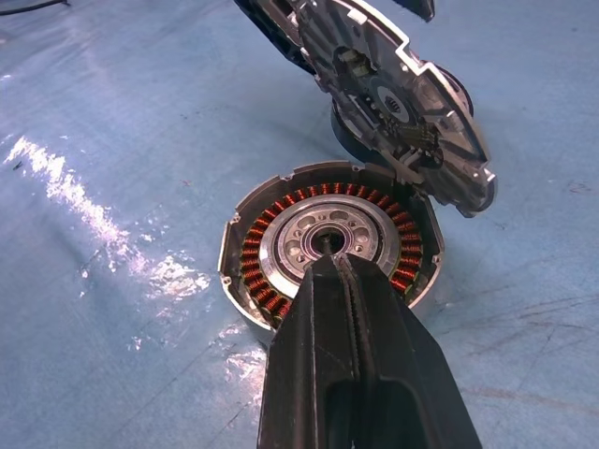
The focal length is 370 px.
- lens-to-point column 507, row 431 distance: 13 centimeters
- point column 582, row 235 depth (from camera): 17 centimeters
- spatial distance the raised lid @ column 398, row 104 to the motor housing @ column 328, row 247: 7 centimeters
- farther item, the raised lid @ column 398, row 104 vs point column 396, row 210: point column 396, row 210
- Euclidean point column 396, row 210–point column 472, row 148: 7 centimeters
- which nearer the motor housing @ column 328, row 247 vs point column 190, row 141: the motor housing @ column 328, row 247
